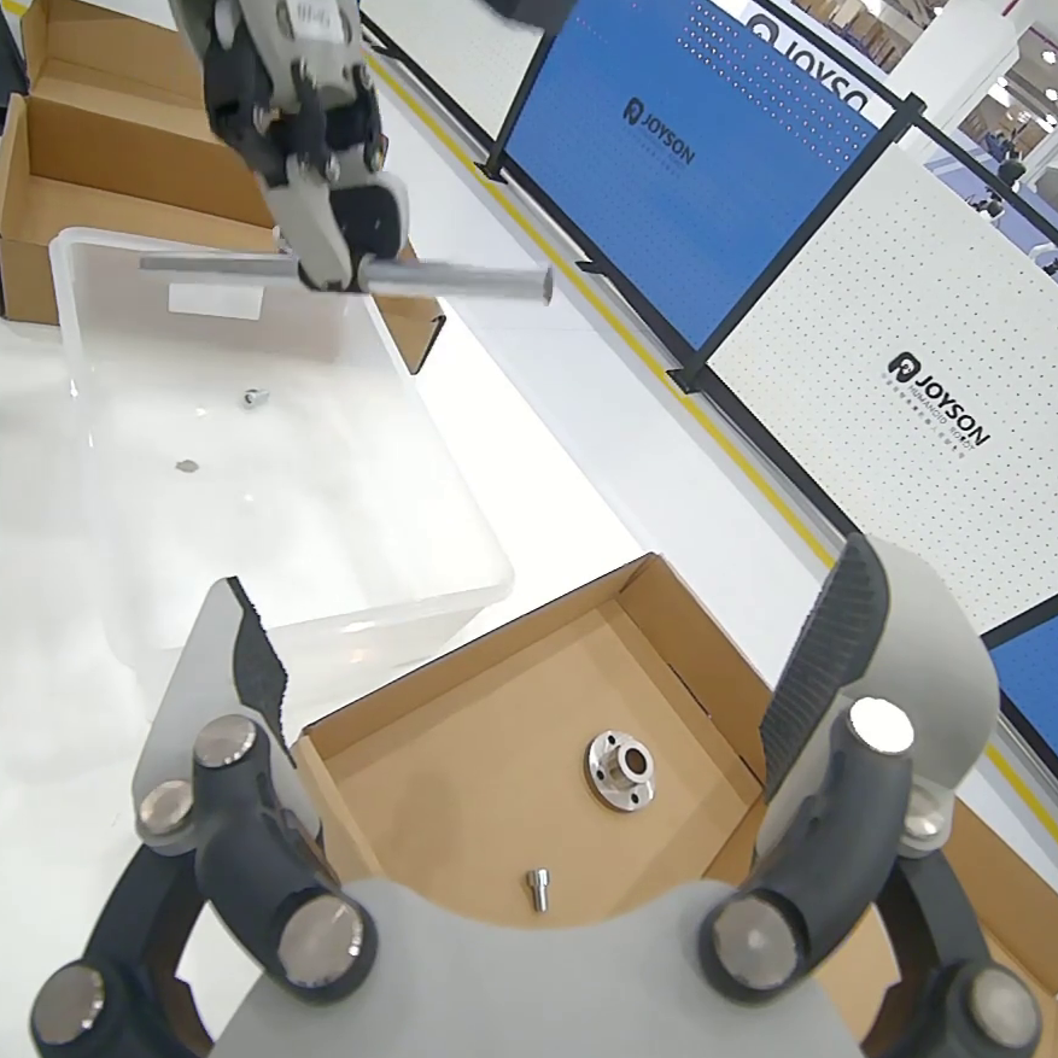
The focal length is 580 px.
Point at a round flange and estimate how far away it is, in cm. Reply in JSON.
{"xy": [621, 766], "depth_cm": 37.3}
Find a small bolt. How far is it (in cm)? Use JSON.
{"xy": [541, 887], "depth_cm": 31.2}
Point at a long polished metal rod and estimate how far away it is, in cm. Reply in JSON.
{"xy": [436, 275], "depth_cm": 26.1}
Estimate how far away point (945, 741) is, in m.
0.075
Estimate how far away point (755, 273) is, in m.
1.304
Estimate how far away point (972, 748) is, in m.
0.075
